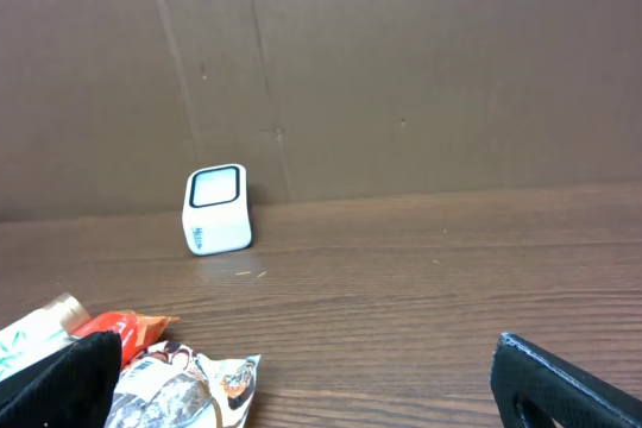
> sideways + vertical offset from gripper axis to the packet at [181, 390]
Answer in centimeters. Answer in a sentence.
The gripper should go 8.8 centimetres left and 15.9 centimetres down.
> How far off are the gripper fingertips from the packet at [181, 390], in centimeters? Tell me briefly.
About 22.1 centimetres straight-line.
